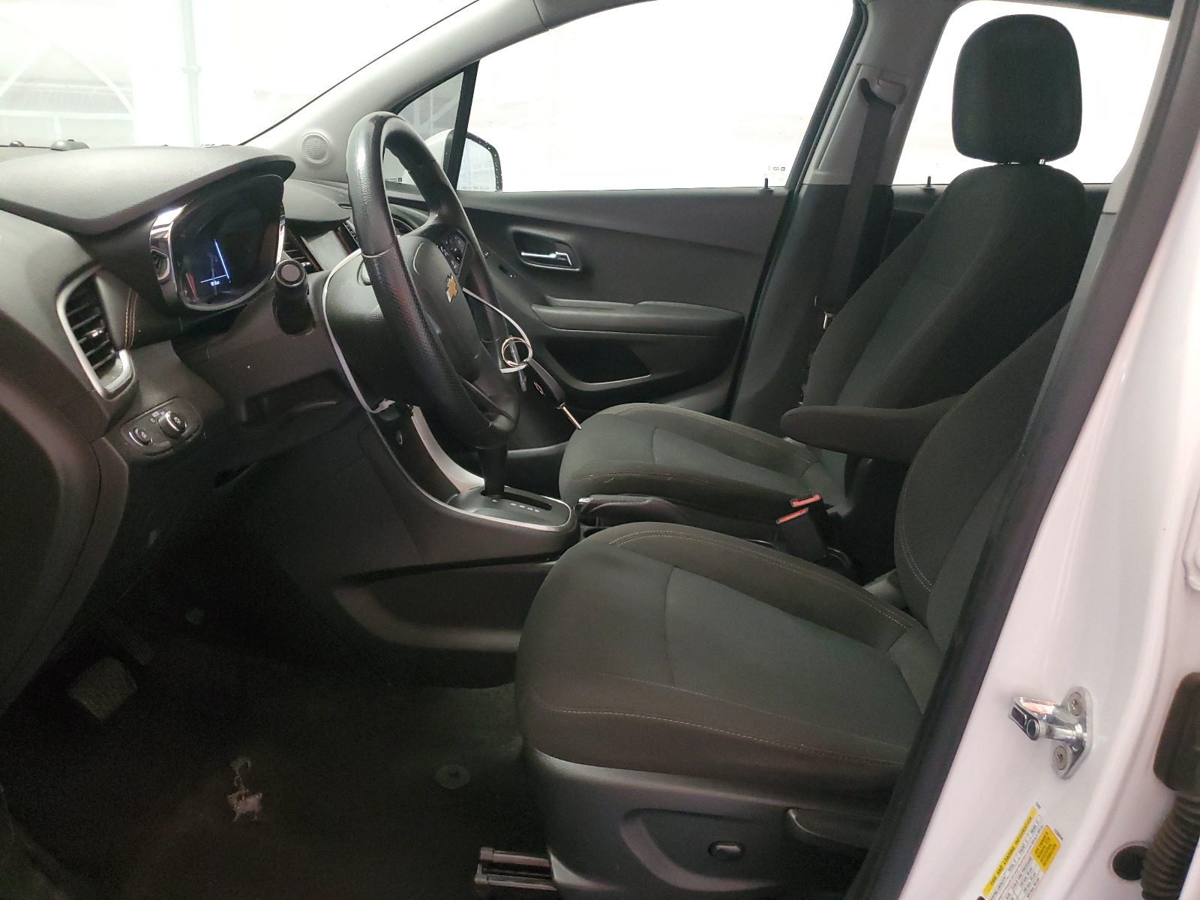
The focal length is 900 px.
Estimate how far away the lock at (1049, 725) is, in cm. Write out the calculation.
Endpoints: (1070, 689), (1070, 775)
Actual span ≈ 5.3 cm
Span in the image = 775 − 689 = 86 px
Distance = focal length × actual span ÷ span in the image = 900 × 5.3 ÷ 86 = 55.5 cm
